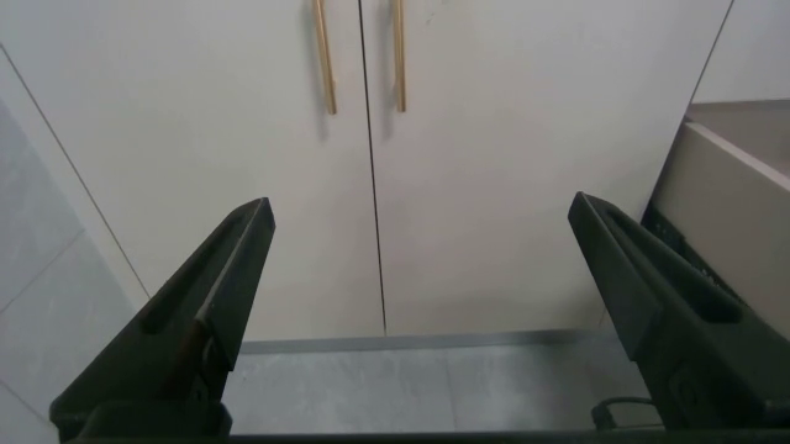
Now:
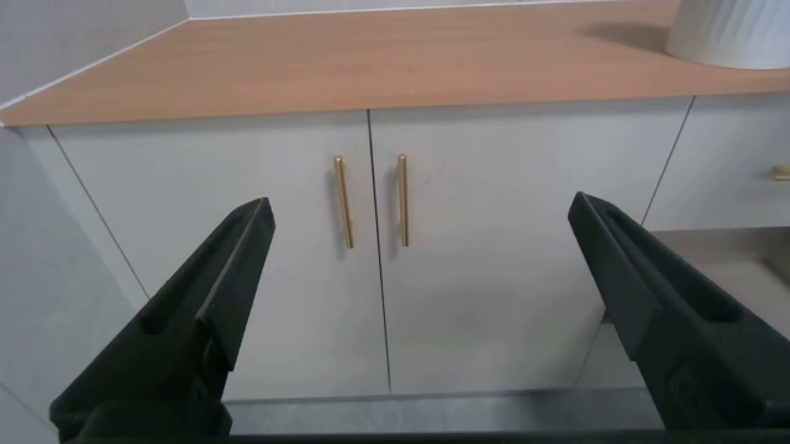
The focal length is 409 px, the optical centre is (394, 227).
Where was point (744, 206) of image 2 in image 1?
out of view
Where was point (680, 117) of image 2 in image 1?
out of view
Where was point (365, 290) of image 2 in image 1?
[354, 186]
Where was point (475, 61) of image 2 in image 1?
out of view
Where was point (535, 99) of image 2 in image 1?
out of view
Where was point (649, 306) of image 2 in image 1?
on the gripper
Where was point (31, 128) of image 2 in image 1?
out of view
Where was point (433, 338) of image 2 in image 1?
[435, 258]
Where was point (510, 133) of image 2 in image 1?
out of view
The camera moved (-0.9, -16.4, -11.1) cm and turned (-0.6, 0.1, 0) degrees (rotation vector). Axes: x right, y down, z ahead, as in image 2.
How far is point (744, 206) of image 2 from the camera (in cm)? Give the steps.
In image 1: out of view, so can't triangulate
Depth by eye ≈ 58.2 cm
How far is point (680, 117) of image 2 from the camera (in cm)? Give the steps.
In image 1: out of view, so can't triangulate
Depth by eye ≈ 49.2 cm
